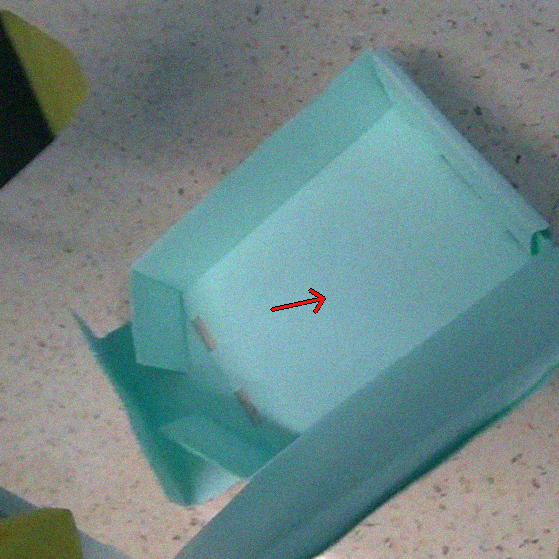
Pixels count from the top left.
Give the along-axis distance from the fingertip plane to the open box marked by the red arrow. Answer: Roughly 172 mm
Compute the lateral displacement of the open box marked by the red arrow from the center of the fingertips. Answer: Right 4 mm
